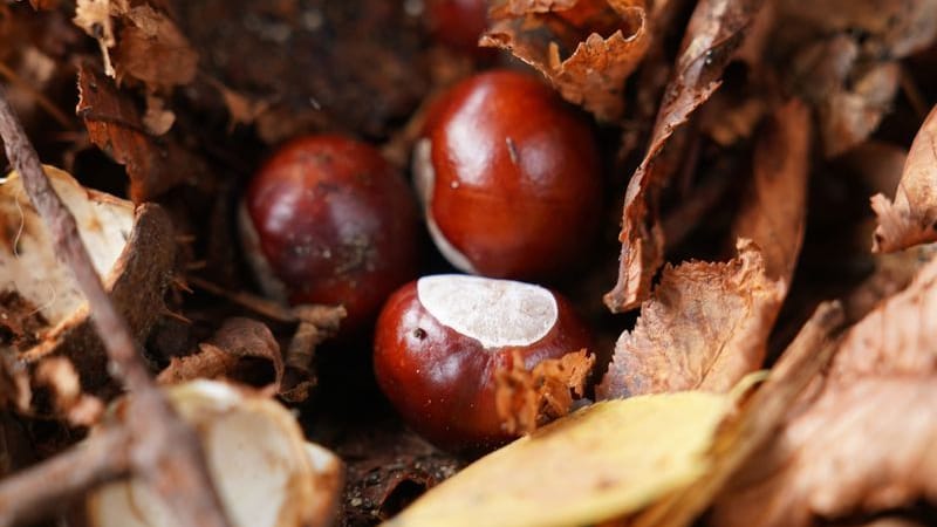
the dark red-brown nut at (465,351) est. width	3cm.
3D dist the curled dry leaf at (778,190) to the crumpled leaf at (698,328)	4cm.
